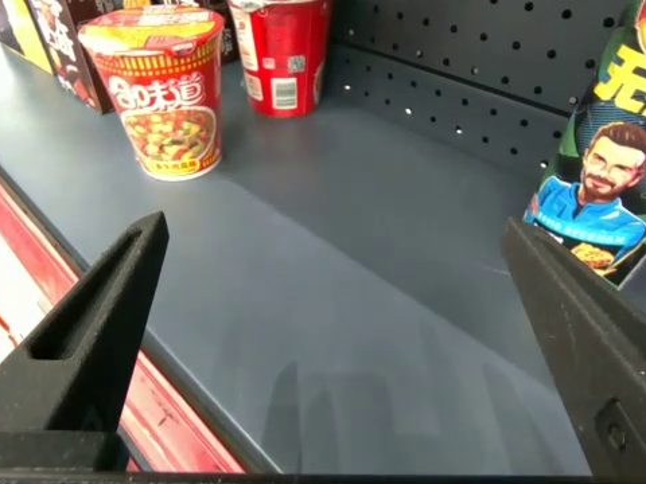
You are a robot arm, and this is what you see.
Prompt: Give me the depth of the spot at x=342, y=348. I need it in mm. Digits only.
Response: 233

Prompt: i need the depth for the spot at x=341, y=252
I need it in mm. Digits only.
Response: 281

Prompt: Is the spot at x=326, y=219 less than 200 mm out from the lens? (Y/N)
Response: N

